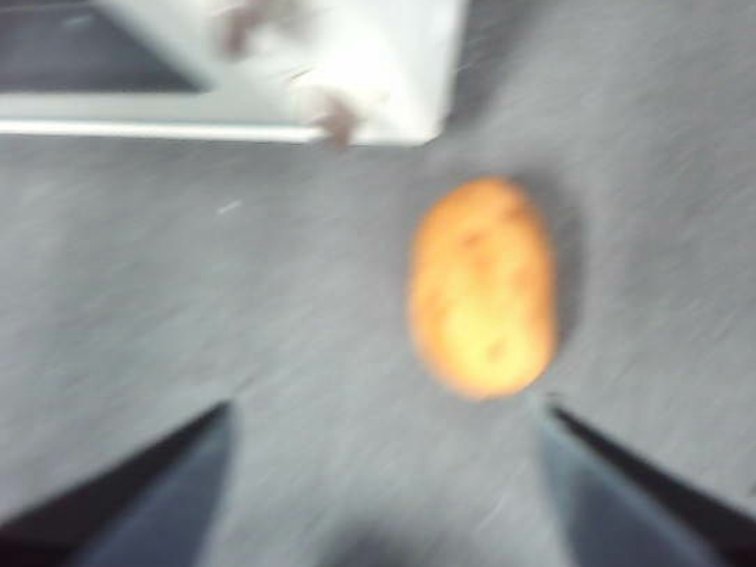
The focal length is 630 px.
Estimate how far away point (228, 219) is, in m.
0.363
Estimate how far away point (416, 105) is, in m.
0.271
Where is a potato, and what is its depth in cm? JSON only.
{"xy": [480, 286], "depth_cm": 26.0}
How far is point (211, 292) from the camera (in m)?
0.358
